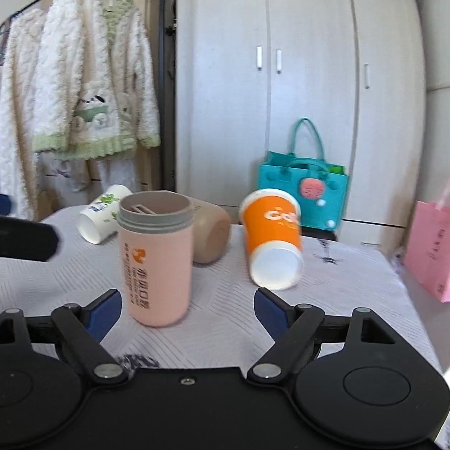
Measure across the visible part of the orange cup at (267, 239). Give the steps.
True size ≈ 6.7 cm
Edge pixels: (245, 240), (301, 238)
Size in the image = sqrt((301 - 245)^2 + (240 - 238)^2) = 56 px
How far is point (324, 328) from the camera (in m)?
0.083
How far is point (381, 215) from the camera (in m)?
0.920
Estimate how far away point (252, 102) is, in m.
0.885
